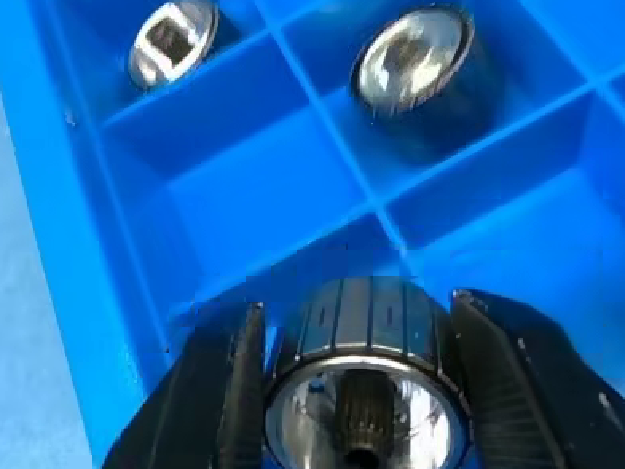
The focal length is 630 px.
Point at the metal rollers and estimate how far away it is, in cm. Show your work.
Pixel: (364, 383)
Endpoints: (270, 390), (463, 390)
Span in the image = 463 - 270 = 193 px
Physical span ~ 2.8 cm
Distance from the camera = focal length * physical span / span in the image = 630 * 2.8 / 193 = 9.1 cm
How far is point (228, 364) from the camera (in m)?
0.079
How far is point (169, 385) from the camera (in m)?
0.077
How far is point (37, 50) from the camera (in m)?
0.145
